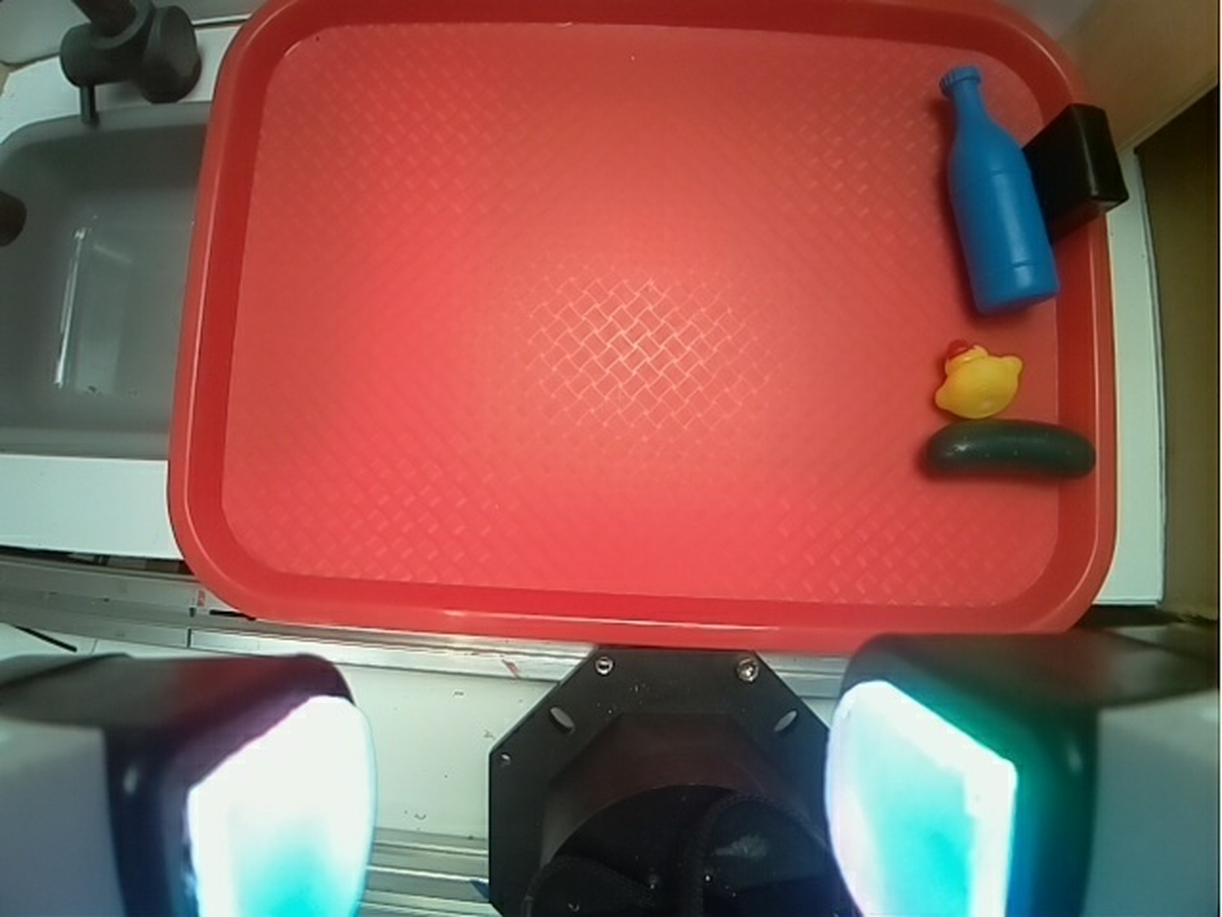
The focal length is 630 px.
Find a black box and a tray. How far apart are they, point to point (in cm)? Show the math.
Black box: pixel (1075, 165), depth ≈ 23.7 cm
Tray: pixel (212, 289), depth ≈ 28.0 cm
Gap in the image plane ≈ 37.4 cm
Depth gap = 28.0 - 23.7 = 4.3 cm
Total distance = sqrt(gap in the image plane^2 + depth gap^2) = sqrt(37.4^2 + 4.3^2) = 37.6 cm
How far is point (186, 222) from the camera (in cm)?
30.0
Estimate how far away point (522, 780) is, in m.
0.245
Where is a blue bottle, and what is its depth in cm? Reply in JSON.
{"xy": [997, 193], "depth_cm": 25.4}
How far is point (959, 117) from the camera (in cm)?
26.6
